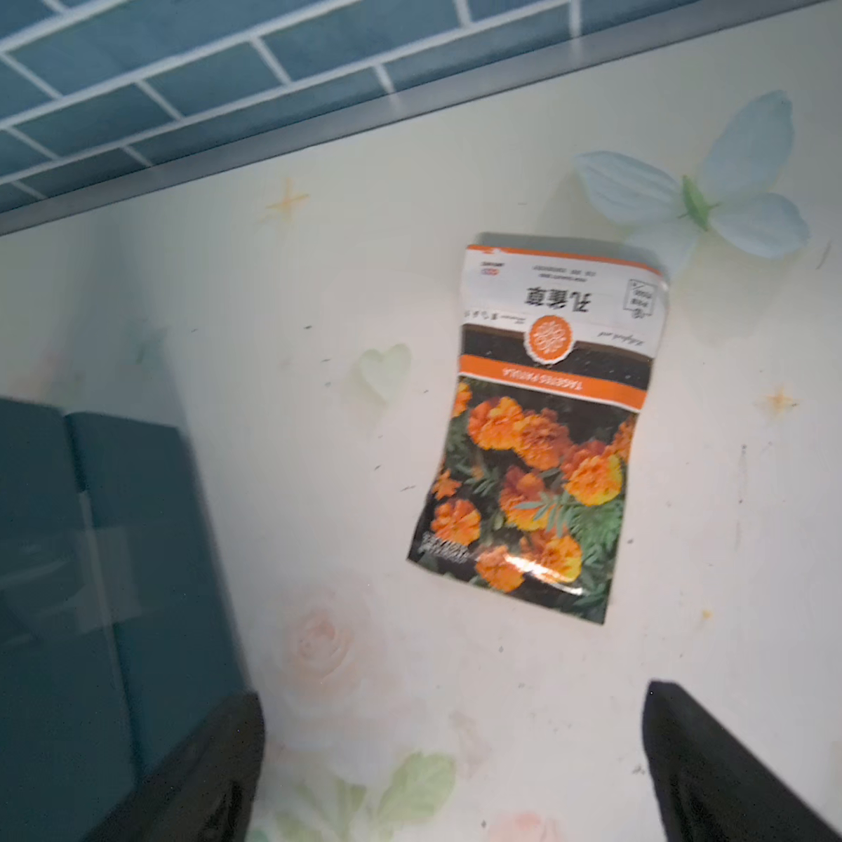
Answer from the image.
Follow the gripper's pointing line: does it get within 30 millimeters of the seed bag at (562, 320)? (yes/no)

No.

How far forward until the jaws are level with the seed bag?

Approx. 190 millimeters.

